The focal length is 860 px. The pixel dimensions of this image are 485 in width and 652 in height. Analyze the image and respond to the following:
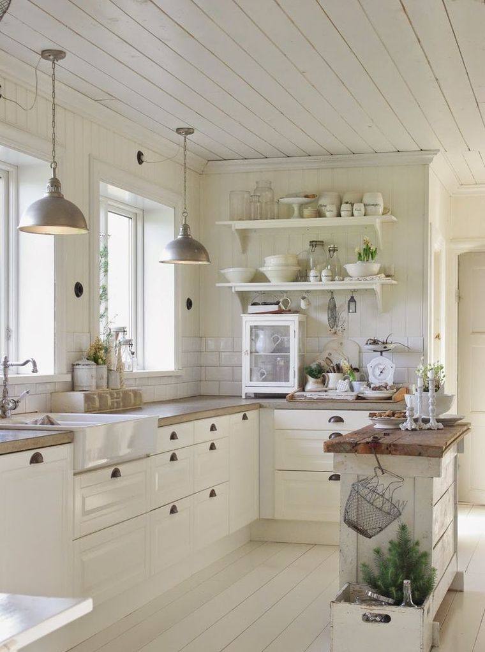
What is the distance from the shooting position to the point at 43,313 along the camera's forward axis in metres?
4.39

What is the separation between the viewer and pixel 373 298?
5.97m

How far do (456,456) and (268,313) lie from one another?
6.23ft

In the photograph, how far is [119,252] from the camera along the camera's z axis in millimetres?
5613

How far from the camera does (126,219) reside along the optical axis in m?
5.70

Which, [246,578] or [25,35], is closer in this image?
[25,35]

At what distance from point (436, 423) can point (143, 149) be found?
264 centimetres

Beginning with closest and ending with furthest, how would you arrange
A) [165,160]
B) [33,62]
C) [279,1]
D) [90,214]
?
1. [279,1]
2. [33,62]
3. [90,214]
4. [165,160]

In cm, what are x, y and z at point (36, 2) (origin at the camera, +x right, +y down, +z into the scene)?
(-79, -124, 328)

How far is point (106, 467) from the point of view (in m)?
3.66

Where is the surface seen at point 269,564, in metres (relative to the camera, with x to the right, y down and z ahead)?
(0.16, 1.39, 4.99)

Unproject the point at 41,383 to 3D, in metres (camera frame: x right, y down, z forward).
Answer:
(-1.00, 0.29, 4.26)

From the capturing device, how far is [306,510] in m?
5.46

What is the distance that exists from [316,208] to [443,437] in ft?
9.16

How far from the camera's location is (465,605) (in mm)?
4176

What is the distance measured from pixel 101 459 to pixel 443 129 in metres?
3.07

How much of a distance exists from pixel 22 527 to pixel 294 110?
113 inches

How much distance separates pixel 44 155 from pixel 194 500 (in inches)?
77.2

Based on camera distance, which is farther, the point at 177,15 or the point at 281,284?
the point at 281,284

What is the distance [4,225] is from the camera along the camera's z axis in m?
4.30

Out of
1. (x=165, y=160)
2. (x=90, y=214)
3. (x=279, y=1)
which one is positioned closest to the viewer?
(x=279, y=1)

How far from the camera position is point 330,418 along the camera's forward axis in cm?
540
